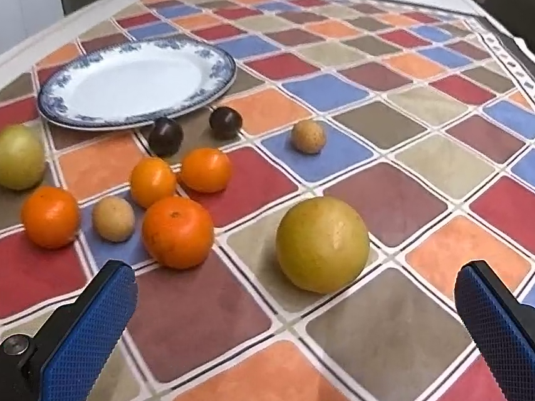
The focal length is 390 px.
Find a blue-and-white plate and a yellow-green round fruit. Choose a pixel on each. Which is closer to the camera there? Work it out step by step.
Blue-and-white plate: at (125, 86), depth: about 38.3 cm
Yellow-green round fruit: at (323, 244), depth: about 18.1 cm
Comparison: 18.1 < 38.3
Closer: yellow-green round fruit
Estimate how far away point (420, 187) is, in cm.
27.8
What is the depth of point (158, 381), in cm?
15.0
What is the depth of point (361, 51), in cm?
49.7
